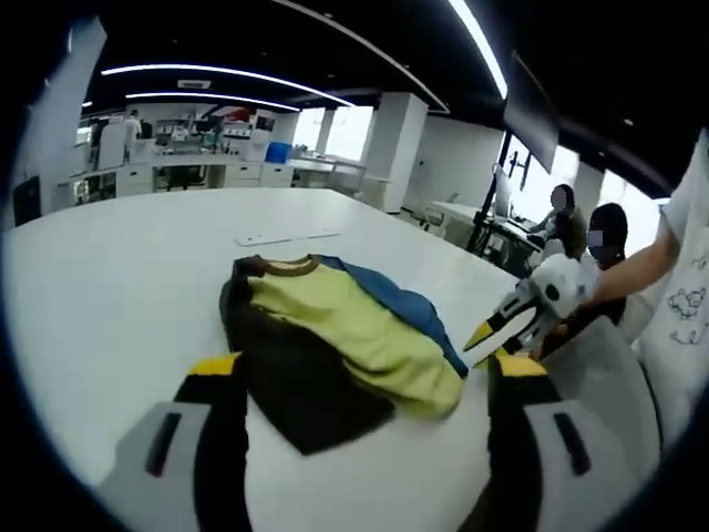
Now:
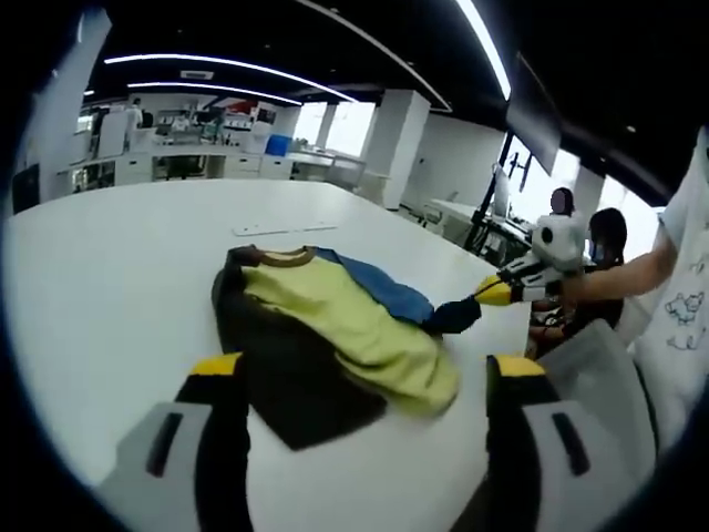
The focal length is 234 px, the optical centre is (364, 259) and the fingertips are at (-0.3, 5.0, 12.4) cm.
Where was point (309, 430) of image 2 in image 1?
[319, 436]
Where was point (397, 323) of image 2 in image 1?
[402, 328]
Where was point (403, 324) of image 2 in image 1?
[409, 329]
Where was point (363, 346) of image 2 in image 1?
[370, 352]
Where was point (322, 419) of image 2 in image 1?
[332, 425]
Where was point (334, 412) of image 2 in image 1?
[342, 418]
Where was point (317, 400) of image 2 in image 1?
[326, 406]
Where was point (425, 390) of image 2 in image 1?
[431, 394]
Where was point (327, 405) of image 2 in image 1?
[336, 410]
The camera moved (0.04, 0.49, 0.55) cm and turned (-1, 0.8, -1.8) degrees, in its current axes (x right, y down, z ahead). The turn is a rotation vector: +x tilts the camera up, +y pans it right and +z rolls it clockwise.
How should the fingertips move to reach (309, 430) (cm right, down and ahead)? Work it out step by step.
Same point in image 1: (319, 436)
Lens distortion: too large to triangulate
Depth by eye ≈ 16.6 cm
Right of the camera ≈ -5.0 cm
Down from the camera ≈ 15.5 cm
Offset = (right, down, depth) - fingertips = (-5.0, 15.5, 16.6) - (-0.3, 5.0, 12.4) = (-4.7, 10.5, 4.2) cm
Would the fingertips close on that exact spot? no
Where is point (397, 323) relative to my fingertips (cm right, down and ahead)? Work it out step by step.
Same point in image 1: (402, 328)
Lens distortion: small
Corrected for the turn = (402, 328) rotated by (1, -0.8, 1.8) degrees = (396, 325)
Shift in y = 325 - 323 = 2 px, too small to triangulate
Depth by eye ≈ 31.9 cm
Right of the camera ≈ 4.6 cm
Down from the camera ≈ 8.9 cm
Offset = (right, down, depth) - fingertips = (4.6, 8.9, 31.9) - (-0.3, 5.0, 12.4) = (4.9, 3.9, 19.5) cm
Would the fingertips close on that exact spot? no
